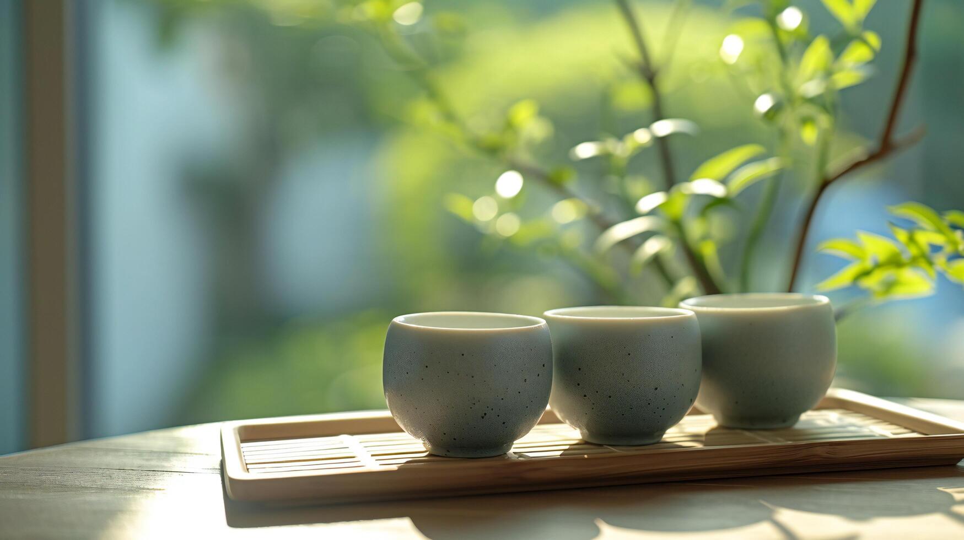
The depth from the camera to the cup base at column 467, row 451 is 0.594 m.
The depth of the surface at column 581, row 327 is 0.607 m.
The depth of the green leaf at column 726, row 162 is 0.747 m.
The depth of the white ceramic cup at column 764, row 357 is 0.645 m.
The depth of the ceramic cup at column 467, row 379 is 0.578 m.
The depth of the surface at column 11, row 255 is 1.110 m.
